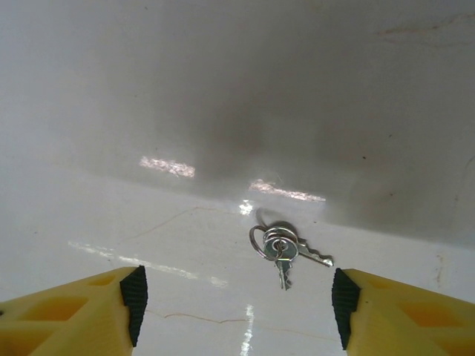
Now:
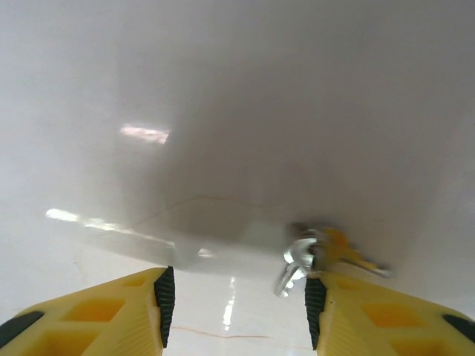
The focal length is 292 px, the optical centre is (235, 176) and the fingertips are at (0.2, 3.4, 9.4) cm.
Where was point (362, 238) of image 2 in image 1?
[307, 236]
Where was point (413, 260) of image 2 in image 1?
[345, 252]
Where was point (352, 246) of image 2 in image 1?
[300, 242]
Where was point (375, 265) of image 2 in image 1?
[320, 256]
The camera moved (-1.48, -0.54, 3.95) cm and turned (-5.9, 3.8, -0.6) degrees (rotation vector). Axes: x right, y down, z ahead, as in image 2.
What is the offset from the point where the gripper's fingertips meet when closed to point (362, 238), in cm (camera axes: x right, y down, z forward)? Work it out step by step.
Same point in image 1: (307, 236)
Lens distortion: small
With the camera's turn undone = (307, 236) rotated by (5.9, -3.8, 0.6) degrees = (285, 205)
Disparity in x = 285 - 362 = -77 px
Pixels from centre = 285 - 235 = 50 px
Depth = (focal length × move right - pixels from centre × move ahead) / disparity = (292 × (-1.48) - 50 × 3.95) / (-77) = (-432.16 - 197.5) / (-77) = -629.66 / (-77) = 8.2 cm
Right of the camera = (x - centre x) × depth / focal length = (362 - 235) × 8.2 / 292 = 3.6 cm
Down from the camera = (y - centre y) × depth / focal length = (238 - 176) × 8.2 / 292 = 1.7 cm
Offset = (right, down, depth) - fingertips = (3.6, 1.7, 8.2) - (0.2, 3.4, 9.4) = (3.4, -1.7, -1.2) cm
Between the fingers? no
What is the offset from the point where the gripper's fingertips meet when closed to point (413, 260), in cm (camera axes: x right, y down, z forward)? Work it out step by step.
Same point in image 1: (345, 252)
Lens distortion: small
With the camera's turn undone = (345, 252) rotated by (5.9, -3.8, 0.6) degrees = (321, 220)
Disparity in x = 321 - 413 = -92 px
Pixels from centre = 321 - 235 = 86 px
Depth = (focal length × move right - pixels from centre × move ahead) / disparity = (292 × (-1.48) - 86 × 3.95) / (-92) = (-432.16 - 339.7) / (-92) = -771.86 / (-92) = 8.4 cm
Right of the camera = (x - centre x) × depth / focal length = (413 - 235) × 8.4 / 292 = 5.1 cm
Down from the camera = (y - centre y) × depth / focal length = (260 - 176) × 8.4 / 292 = 2.4 cm
Offset = (right, down, depth) - fingertips = (5.1, 2.4, 8.4) - (0.2, 3.4, 9.4) = (4.9, -1.0, -1.0) cm
Between the fingers? no
